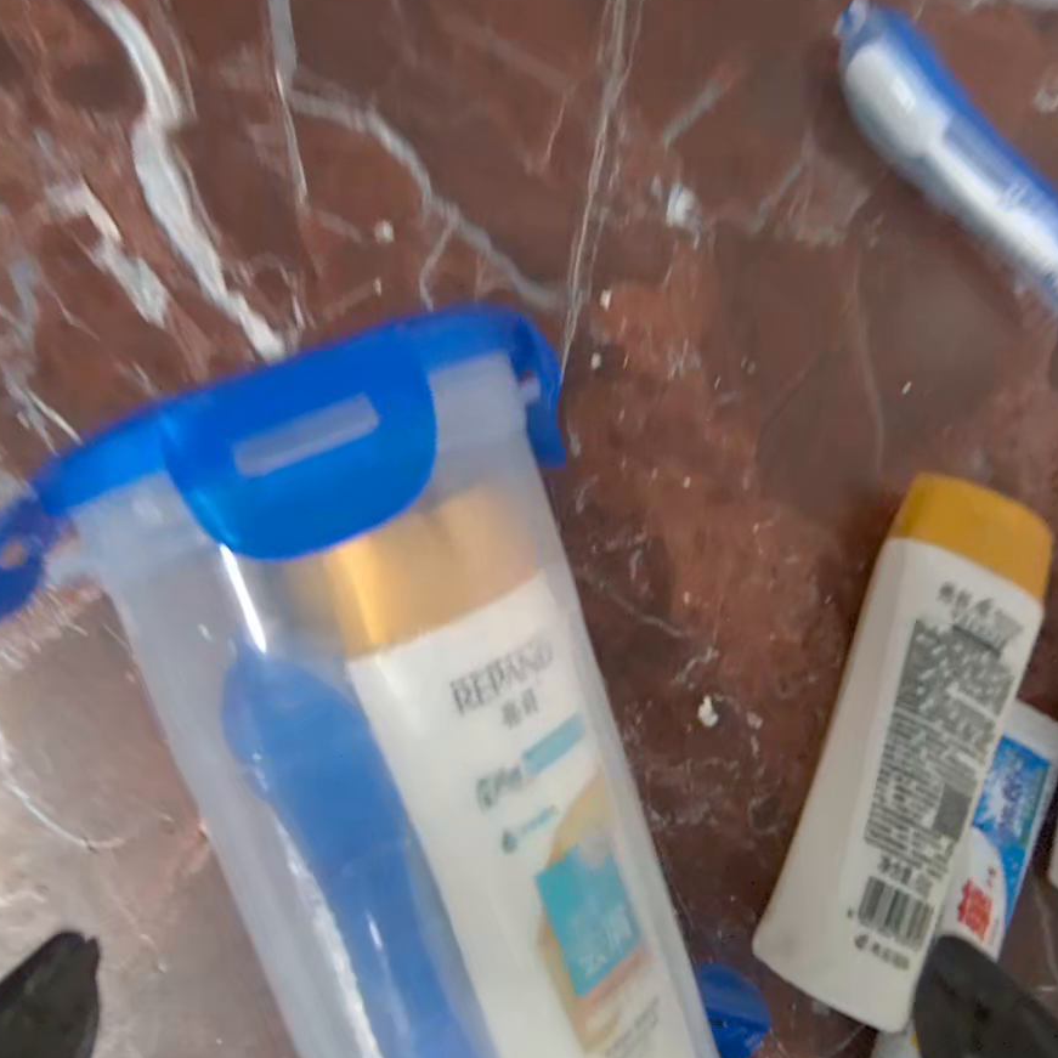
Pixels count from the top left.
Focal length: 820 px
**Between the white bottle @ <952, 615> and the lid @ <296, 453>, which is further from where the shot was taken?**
white bottle

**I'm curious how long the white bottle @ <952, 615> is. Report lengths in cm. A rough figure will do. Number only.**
12

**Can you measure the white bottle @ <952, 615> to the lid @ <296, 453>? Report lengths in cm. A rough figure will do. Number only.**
16

